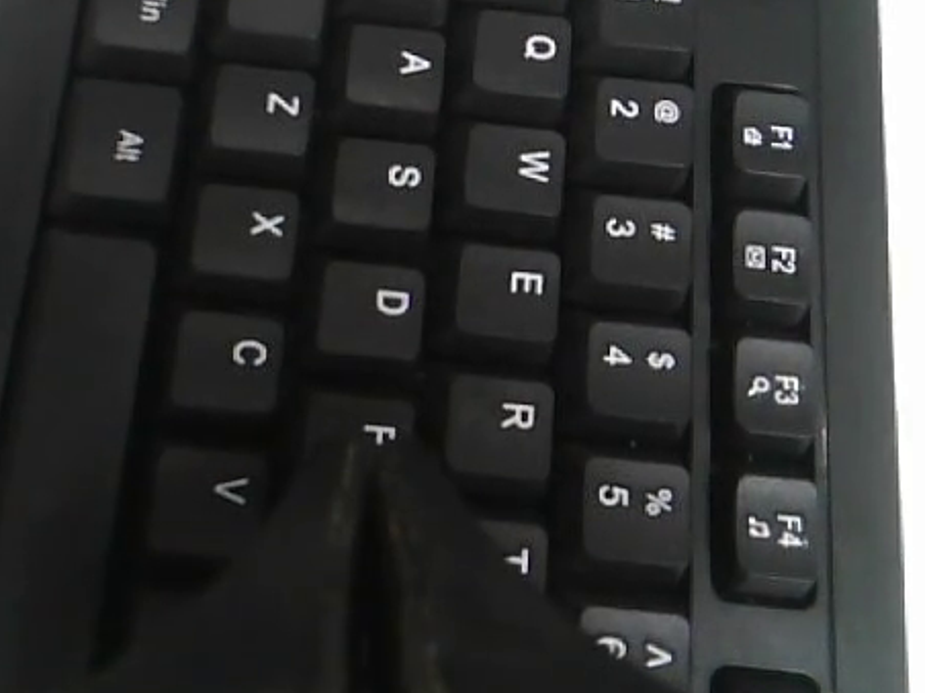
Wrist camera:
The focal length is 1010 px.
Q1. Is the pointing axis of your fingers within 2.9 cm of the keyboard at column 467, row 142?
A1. No.

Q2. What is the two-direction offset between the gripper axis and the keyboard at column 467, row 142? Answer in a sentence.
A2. To line the gripper up with the keyboard at column 467, row 142 in its own frame, it should move 0.016 m right and 0.041 m up.

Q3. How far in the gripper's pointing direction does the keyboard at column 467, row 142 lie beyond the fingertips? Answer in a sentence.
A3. The forward distance from the fingertips along the gripper's axis to the keyboard at column 467, row 142 is 0.048 m.

